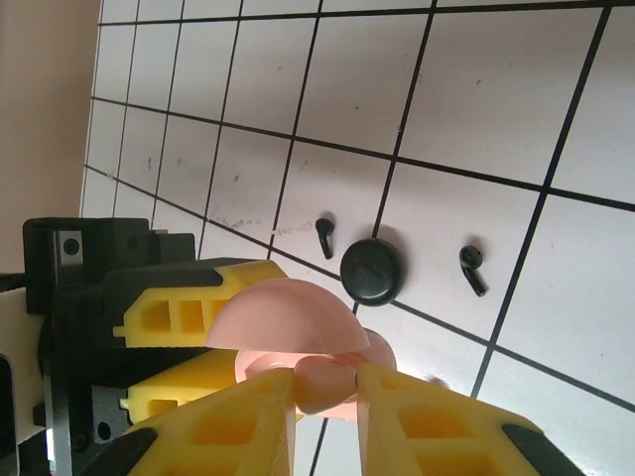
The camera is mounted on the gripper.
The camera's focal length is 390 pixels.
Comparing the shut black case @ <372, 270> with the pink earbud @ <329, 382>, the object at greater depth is the shut black case.
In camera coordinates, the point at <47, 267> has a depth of 13.8cm.
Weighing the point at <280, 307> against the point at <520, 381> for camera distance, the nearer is the point at <280, 307>.
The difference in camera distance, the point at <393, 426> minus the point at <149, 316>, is -6.5cm.
